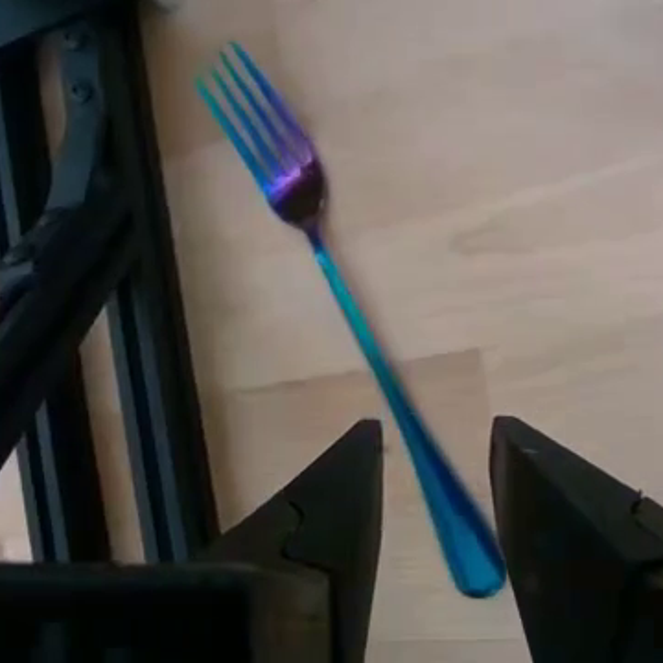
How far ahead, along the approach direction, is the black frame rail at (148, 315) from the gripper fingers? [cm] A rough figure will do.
11 centimetres from the fingertips.
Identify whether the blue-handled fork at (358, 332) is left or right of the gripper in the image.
It's left for the blue-handled fork at (358, 332).
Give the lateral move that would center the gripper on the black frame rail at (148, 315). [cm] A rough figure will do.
Looks like 9 centimetres left.
